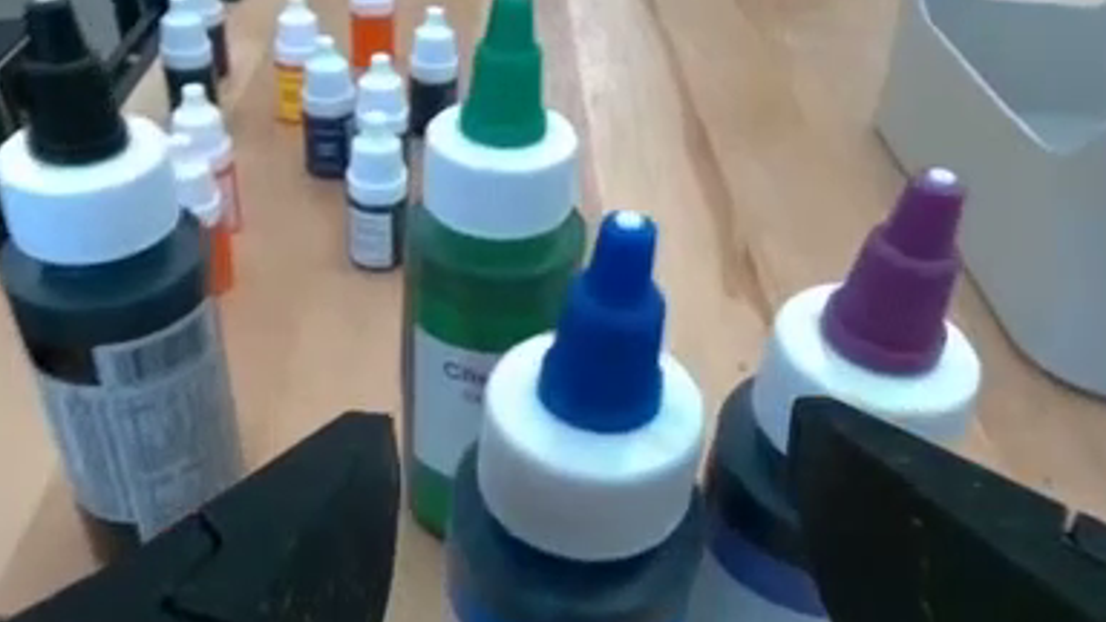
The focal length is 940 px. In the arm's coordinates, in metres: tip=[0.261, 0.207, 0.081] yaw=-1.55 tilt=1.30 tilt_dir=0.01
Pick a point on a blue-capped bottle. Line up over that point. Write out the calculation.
Blue-capped bottle: pixel (574, 514)
Spot straight below the gripper: (598, 431)
Gap right in the image ≈ -0.003 m
Gap up in the image ≈ -0.007 m
Image right, in the arm's axes = (cos(yaw), sin(yaw)) = (cos(-1.55), sin(-1.55)) = (0.021, -1.000)
Image up, in the arm's axes = (-sin(yaw), cos(yaw)) = (1.000, 0.021)
Move = gap right · image right + gap up · image up = -0.003 · (0.021, -1.000) + (-0.007) · (1.000, 0.021) = (-0.007, 0.003) m
New position = tip + move = (0.261, 0.207) + (-0.007, 0.003) = (0.254, 0.210) m
Length of the move = √((-0.007)² + 0.003²) = 0.008 m
Lined up already (within 0.02 m)? 0.008 < 0.02, so yes
